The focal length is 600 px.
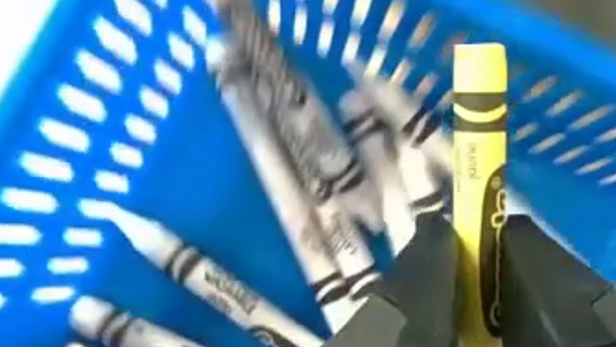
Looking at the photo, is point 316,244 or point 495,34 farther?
point 316,244

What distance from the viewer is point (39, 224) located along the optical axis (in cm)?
13.4

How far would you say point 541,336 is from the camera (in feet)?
0.22

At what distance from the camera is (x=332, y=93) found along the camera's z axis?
15.7cm

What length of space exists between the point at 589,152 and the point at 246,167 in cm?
9.0

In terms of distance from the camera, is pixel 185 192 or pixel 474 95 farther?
pixel 185 192

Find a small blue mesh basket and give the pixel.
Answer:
(47, 203)

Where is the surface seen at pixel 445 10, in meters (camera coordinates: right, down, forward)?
(0.027, -0.032, 0.112)

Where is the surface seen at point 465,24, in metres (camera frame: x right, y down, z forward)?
(0.031, -0.029, 0.113)

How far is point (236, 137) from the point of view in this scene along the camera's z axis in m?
0.16

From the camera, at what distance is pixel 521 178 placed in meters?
0.16

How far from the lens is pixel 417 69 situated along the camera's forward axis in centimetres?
14.0

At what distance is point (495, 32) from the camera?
0.11 metres

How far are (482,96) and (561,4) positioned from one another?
98 mm

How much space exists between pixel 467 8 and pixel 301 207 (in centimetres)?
6.8

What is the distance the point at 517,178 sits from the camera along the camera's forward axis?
160mm

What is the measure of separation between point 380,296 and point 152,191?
3.94 inches

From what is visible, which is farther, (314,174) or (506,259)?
(314,174)
